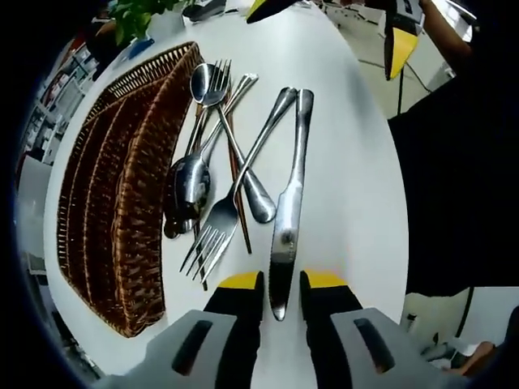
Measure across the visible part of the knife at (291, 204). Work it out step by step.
Real size ≈ 1.9 cm
Opposite edges: (278, 203), (301, 206)
Size in pixels = √((301 − 278)² + (206 − 203)²) = 23 px
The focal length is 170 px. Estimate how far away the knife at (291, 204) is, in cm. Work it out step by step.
Distance from the camera = focal length × real size ÷ size in pixels = 170 × 1.9 ÷ 23 = 14.0 cm
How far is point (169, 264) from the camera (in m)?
0.13
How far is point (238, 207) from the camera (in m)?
0.14
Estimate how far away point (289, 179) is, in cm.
14.7
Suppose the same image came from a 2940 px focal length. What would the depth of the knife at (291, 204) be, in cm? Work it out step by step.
Distance from the camera = focal length × real size ÷ size in pixels = 2940 × 1.9 ÷ 23 = 242.9 cm
